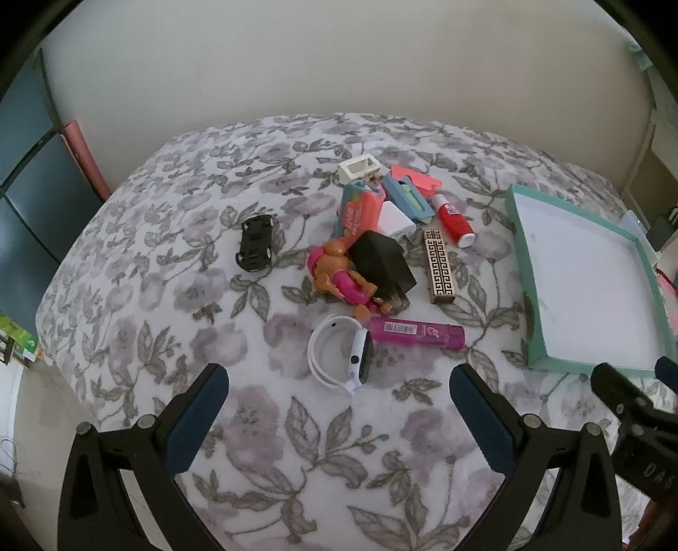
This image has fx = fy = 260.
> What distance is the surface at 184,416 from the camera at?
2.6 in.
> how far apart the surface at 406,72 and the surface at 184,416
24.4 in.
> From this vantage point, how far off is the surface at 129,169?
31.2 in.
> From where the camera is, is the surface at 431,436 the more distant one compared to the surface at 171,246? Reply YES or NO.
NO.
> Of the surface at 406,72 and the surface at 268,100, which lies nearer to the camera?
The surface at 406,72.
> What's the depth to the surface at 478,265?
9.4 in.
